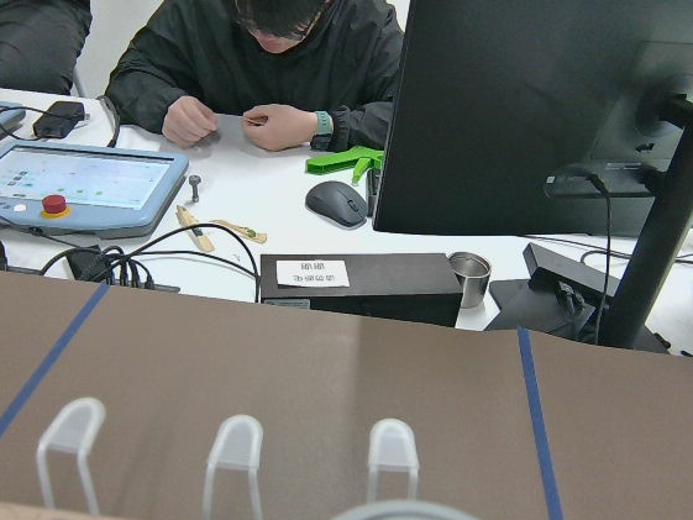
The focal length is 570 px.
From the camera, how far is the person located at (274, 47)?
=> About 39.5 in.
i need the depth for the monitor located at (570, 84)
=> About 20.4 in.
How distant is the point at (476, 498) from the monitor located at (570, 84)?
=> About 14.4 in.
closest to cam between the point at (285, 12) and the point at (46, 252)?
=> The point at (46, 252).
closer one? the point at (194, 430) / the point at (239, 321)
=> The point at (194, 430).
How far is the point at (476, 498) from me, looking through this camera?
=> About 15.6 in.
